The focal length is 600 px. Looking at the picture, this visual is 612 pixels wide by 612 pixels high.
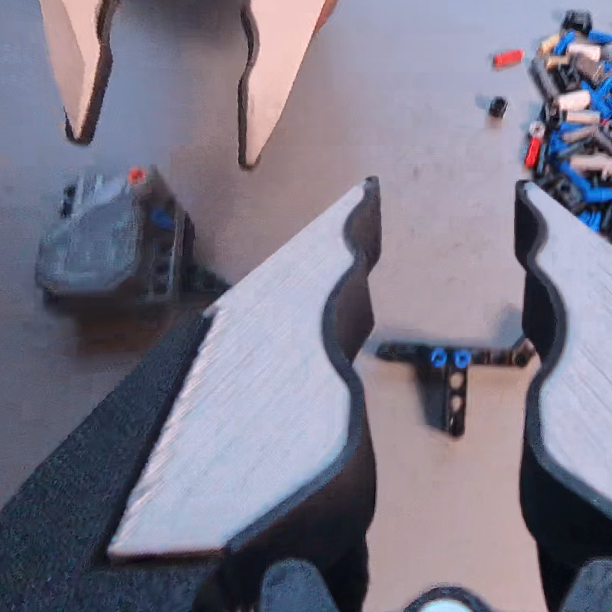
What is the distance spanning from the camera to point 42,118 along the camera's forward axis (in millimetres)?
267

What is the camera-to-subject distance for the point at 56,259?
8.40 inches

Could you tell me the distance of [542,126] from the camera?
0.814ft

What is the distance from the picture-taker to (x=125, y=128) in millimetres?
264

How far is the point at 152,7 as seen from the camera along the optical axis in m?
0.288

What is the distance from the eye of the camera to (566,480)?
2.61 inches
